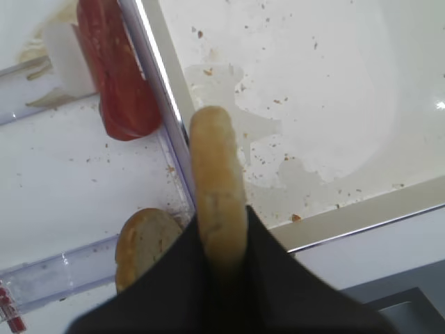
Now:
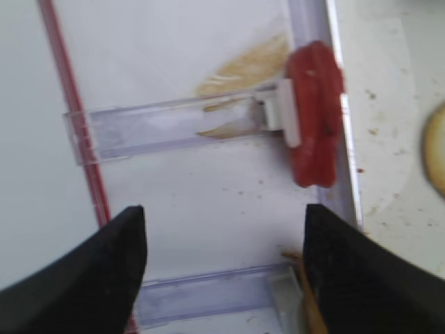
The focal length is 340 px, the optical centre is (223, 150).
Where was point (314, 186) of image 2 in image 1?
[163, 141]
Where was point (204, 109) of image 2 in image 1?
[28, 77]
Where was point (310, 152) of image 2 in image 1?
[105, 97]
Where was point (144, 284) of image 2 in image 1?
[12, 269]
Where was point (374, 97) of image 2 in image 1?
[201, 34]
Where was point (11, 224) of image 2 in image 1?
out of view
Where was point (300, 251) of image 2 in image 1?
[163, 211]
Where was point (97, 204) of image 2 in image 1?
out of view
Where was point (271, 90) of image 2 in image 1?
hidden
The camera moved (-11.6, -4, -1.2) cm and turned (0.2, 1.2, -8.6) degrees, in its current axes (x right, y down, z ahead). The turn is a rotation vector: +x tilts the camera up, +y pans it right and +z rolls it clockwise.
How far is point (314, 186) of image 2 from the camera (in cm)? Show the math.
Same point in image 1: (163, 141)
Lens distortion: small
Corrected for the turn = (163, 141) rotated by (-0.2, -1.2, 8.6) degrees = (158, 133)
Shift in x = 158 - 314 = -156 px
Pixels from centre = 158 - 223 = -65 px
Depth = (focal length × move right - pixels from centre × move ahead) / shift = (340 × (-11.6) - (-65) × (-1.2)) / (-156) = (-3944 - 78) / (-156) = -4022 / (-156) = 25.8 cm
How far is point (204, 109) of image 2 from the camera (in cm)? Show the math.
Same point in image 1: (28, 77)
Lens distortion: small
Corrected for the turn = (28, 77) rotated by (-0.2, -1.2, 8.6) degrees = (32, 48)
Shift in x = 32 - 204 = -172 px
Pixels from centre = 32 - 223 = -191 px
Depth = (focal length × move right - pixels from centre × move ahead) / shift = (340 × (-11.6) - (-191) × (-1.2)) / (-172) = (-3944 - 229.2) / (-172) = -4173.2 / (-172) = 24.3 cm
